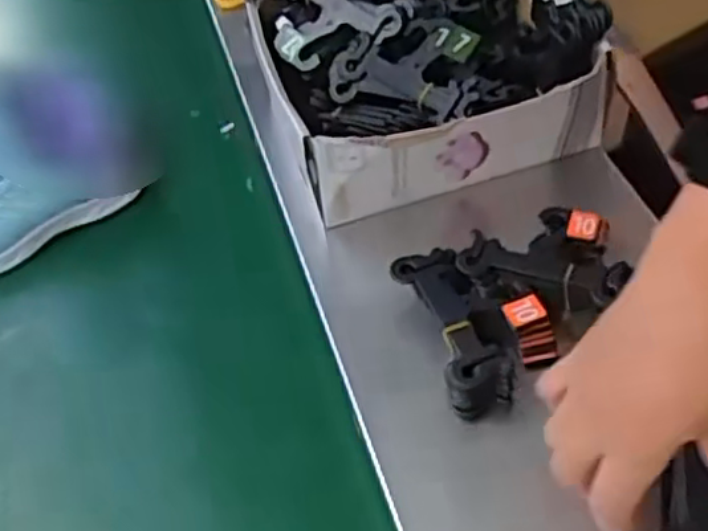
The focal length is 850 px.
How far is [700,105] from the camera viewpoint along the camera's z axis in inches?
44.57

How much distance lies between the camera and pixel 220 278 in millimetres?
614

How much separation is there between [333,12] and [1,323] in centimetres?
33.1

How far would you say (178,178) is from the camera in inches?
26.58

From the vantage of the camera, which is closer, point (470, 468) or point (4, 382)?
point (470, 468)

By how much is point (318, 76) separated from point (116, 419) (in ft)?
0.90

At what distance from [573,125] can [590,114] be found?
0.01 metres

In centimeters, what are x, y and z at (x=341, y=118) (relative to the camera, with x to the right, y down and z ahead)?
(-0.9, -10.2, 58.6)

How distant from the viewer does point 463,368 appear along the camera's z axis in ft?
1.58

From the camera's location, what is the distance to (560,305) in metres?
0.54

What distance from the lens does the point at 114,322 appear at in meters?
0.59

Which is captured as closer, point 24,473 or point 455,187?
point 24,473

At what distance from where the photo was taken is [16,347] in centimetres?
60.5

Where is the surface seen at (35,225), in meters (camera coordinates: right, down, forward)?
(-0.236, -0.030, 0.632)

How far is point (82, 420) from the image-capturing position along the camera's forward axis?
0.55 meters

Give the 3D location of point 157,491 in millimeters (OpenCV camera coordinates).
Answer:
(-118, 136, 514)

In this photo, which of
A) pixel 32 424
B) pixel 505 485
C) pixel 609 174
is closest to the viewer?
pixel 505 485

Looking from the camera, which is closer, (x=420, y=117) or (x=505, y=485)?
(x=505, y=485)

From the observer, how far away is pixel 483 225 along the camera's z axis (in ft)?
2.05

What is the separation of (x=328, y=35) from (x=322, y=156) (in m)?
0.12

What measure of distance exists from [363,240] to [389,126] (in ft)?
0.31

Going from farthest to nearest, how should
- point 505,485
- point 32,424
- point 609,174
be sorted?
point 609,174 → point 32,424 → point 505,485

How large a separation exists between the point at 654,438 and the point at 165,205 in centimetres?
41.7
